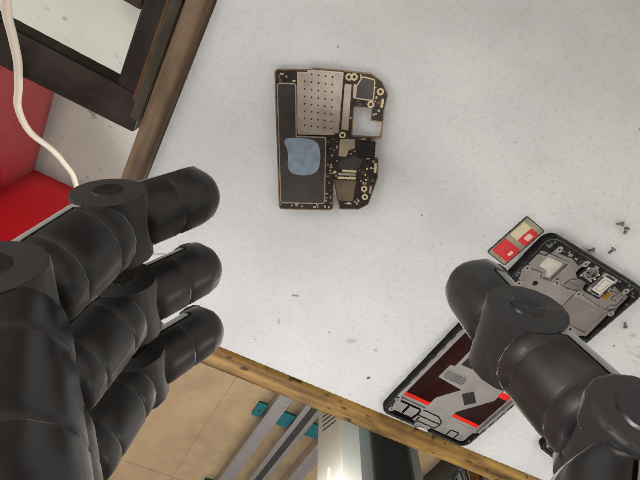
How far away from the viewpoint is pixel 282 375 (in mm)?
304

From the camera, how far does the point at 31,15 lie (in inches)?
35.12

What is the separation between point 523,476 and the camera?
0.35 m

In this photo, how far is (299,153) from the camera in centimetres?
22.7

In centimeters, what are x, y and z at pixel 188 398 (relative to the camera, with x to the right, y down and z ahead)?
(-40.3, 48.6, 139.8)

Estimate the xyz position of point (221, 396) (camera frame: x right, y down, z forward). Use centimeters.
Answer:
(-30.1, 47.8, 139.2)

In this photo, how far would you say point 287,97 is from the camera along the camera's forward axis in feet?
0.70

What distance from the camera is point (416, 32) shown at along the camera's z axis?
0.20 metres

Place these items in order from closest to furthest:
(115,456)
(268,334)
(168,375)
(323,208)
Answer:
(115,456)
(168,375)
(323,208)
(268,334)

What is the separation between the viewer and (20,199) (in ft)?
3.11

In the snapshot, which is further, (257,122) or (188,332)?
(257,122)

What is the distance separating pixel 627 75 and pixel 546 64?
38 millimetres

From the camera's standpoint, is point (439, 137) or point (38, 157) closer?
point (439, 137)

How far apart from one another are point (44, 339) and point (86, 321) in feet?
0.12

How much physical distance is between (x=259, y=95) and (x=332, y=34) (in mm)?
44

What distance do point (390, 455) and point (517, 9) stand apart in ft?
2.80

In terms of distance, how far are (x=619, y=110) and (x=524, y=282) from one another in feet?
0.33

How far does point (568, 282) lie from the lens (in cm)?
26.1

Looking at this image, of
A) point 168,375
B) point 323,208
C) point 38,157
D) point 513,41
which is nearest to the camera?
point 168,375

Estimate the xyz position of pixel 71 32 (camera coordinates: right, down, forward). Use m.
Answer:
(-0.493, -0.412, 0.905)

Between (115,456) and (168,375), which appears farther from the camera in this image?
(168,375)

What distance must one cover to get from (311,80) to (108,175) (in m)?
0.97

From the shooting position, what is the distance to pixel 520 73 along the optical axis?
0.690ft
